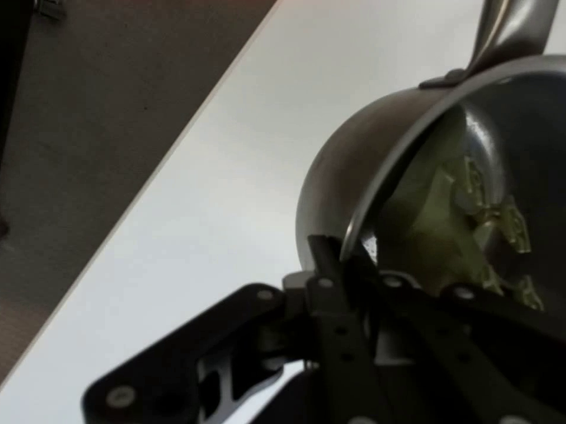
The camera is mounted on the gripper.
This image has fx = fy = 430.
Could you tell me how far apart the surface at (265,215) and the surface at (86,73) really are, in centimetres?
83.3
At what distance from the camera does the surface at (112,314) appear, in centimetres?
30.0
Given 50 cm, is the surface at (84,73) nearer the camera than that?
no
